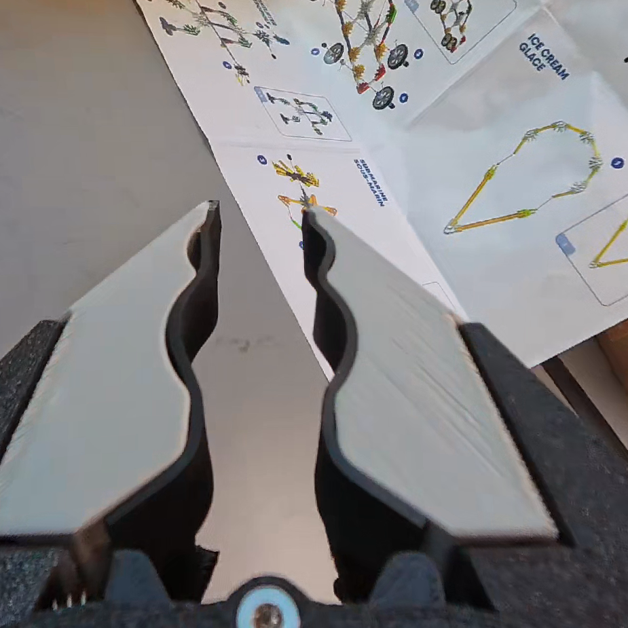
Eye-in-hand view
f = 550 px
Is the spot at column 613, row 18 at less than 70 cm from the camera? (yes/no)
Yes.
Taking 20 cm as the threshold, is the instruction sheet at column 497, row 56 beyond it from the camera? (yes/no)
Yes.
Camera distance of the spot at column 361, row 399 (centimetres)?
Maybe 8.3 cm.
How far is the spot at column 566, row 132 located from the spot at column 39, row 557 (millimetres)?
Best guess: 371 mm.
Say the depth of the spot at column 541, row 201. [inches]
14.0 in, roughly.
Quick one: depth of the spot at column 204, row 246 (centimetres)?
It's 11.8 cm away.
